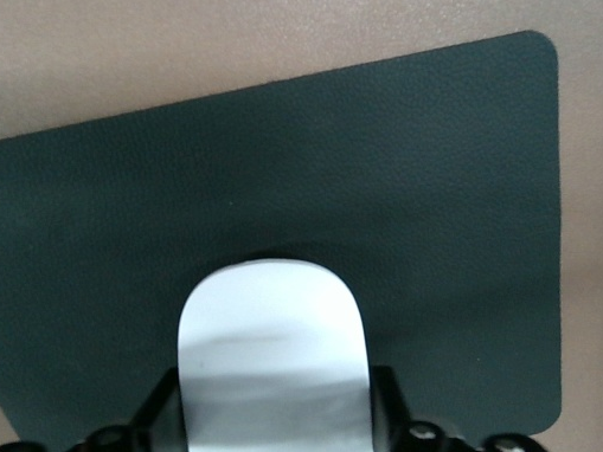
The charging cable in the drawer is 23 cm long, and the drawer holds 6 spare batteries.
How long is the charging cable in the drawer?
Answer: The charging cable in the drawer is 23 cm long.
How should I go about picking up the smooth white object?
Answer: Grip it gently by its sides
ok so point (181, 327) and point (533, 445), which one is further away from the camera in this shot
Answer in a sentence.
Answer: Between point (181, 327) and point (533, 445), the one lying at greater depth is point (181, 327).
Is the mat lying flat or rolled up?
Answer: Lying flat
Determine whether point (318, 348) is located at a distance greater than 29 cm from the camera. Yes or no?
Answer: no
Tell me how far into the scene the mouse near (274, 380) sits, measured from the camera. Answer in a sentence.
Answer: The mouse near (274, 380) appears at a camera distance of 15 cm.
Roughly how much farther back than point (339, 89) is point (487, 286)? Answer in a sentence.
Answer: How much farther point (487, 286) is than point (339, 89) from the camera: 3 cm.
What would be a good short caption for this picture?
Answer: A smooth white rounded object in front of a dark green mat on a beige surface.
